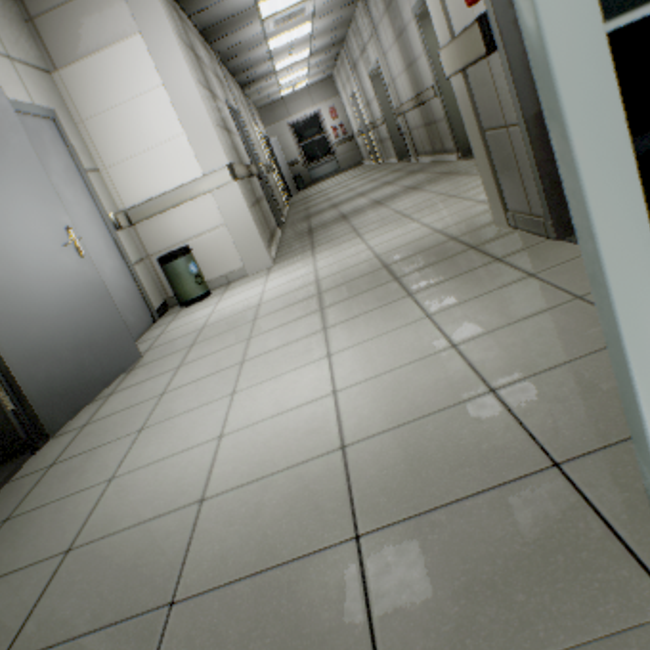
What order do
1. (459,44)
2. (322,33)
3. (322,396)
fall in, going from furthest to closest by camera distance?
(322,33), (459,44), (322,396)

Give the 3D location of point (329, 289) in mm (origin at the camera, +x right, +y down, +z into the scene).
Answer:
(33, -234, 4346)

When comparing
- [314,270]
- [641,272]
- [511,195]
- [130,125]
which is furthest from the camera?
[130,125]

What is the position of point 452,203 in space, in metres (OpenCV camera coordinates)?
(1.18, -1.11, 5.82)

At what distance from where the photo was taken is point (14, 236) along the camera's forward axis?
12.2 feet

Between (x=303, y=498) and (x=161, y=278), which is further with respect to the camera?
(x=161, y=278)

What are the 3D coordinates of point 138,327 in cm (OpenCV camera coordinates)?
(-174, 4, 568)

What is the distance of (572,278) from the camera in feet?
8.53

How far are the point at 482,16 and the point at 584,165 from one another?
2580mm

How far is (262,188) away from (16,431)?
731 cm

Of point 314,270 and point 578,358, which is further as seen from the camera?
point 314,270

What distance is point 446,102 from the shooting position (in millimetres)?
9201

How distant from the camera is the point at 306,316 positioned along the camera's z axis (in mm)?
3855

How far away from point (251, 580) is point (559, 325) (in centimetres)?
139

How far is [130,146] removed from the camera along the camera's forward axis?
6.46 m

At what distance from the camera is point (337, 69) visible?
817 inches

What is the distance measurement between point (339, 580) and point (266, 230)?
22.9 ft

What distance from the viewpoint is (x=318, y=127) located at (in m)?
23.9

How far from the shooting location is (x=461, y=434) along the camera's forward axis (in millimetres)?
1727

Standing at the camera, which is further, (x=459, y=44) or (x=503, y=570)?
(x=459, y=44)

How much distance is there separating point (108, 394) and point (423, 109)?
334 inches

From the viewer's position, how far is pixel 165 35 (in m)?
6.20

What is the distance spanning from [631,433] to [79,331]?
12.0ft
